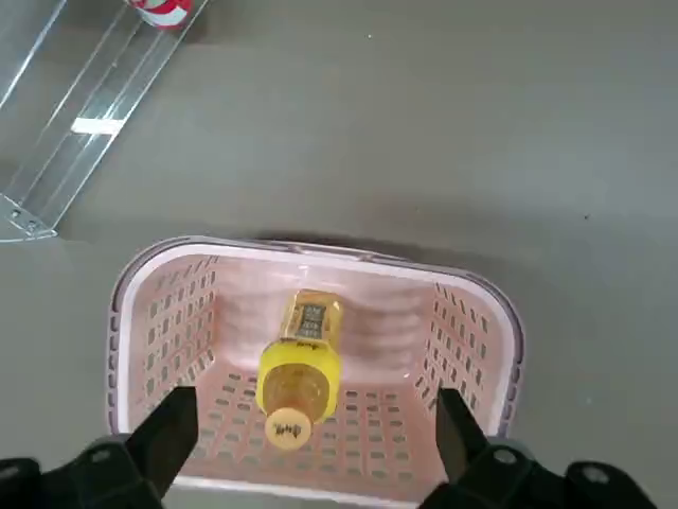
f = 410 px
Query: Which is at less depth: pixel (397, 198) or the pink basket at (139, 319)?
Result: I'd say the pink basket at (139, 319).
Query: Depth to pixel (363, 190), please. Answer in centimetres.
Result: I'd say 44.6 cm.
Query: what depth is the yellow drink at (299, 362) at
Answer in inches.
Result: I'd estimate 11.5 in.
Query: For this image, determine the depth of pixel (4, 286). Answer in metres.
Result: The depth is 0.462 m.
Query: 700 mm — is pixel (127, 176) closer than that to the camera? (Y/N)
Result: Y
